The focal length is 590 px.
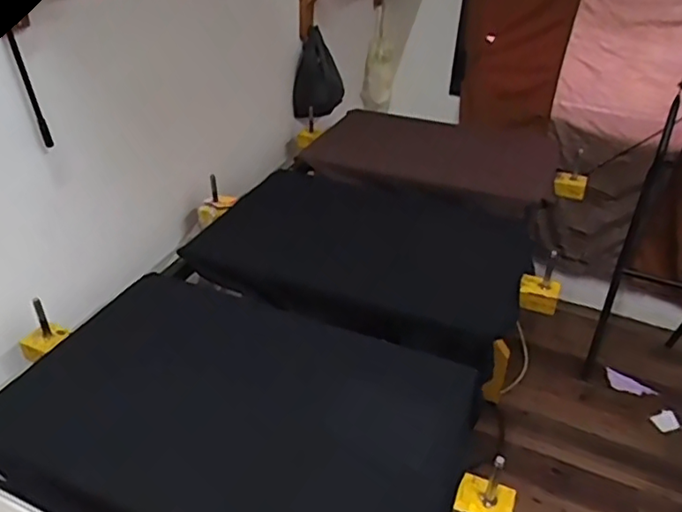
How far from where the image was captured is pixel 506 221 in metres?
1.400

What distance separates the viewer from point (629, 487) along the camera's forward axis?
1759mm

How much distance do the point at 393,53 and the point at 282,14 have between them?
661 mm

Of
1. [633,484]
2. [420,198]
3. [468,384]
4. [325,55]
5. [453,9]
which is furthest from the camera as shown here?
[453,9]

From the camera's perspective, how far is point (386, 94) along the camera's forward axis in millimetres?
2133

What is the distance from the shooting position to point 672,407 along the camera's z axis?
205.7cm

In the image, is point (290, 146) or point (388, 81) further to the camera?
point (388, 81)

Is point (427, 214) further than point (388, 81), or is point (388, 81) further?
point (388, 81)

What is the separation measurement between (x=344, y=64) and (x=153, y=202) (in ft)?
3.388

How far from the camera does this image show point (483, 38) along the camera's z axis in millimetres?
1911

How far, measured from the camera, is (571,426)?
1.907 metres

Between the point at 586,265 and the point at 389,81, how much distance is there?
3.370ft

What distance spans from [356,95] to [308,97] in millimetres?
551

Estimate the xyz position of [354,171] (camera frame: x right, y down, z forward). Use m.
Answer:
(0.033, -0.212, 1.496)

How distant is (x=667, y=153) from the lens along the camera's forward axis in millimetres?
1736

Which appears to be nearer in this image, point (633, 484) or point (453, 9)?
point (633, 484)

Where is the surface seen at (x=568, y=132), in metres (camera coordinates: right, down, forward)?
(0.737, -0.399, 1.922)

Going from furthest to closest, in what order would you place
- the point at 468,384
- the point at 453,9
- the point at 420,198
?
1. the point at 453,9
2. the point at 420,198
3. the point at 468,384

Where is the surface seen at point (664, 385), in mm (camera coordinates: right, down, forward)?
(1148, 458, 2105)

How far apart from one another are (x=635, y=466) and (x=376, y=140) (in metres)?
1.284

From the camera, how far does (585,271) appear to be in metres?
2.314

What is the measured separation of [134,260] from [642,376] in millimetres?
1786

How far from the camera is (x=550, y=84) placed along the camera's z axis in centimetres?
173.5
